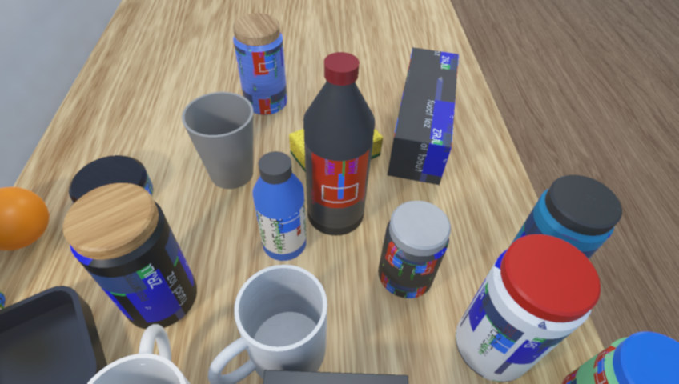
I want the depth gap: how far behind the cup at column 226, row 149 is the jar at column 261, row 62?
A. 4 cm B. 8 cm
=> B.
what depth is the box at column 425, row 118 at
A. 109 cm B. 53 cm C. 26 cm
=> B.
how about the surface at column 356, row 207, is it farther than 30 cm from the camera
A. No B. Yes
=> B.
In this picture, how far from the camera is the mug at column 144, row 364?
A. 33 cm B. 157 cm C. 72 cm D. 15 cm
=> A.
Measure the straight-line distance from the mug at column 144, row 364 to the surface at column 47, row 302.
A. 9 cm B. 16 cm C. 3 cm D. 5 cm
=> B.
